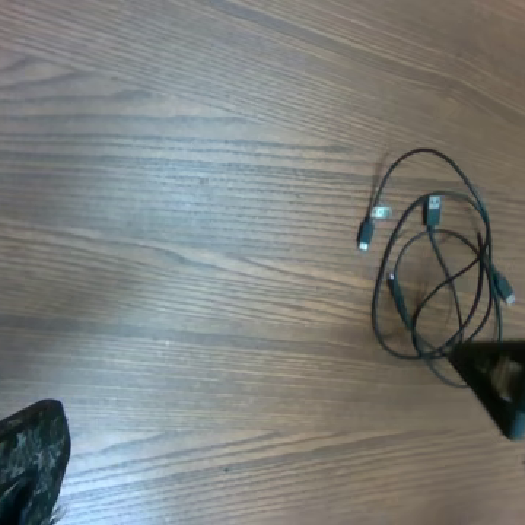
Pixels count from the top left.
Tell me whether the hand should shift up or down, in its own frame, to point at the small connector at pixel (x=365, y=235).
down

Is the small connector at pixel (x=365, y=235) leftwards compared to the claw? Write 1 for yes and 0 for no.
0

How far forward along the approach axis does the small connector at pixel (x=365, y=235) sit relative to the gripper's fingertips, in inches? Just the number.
14.5

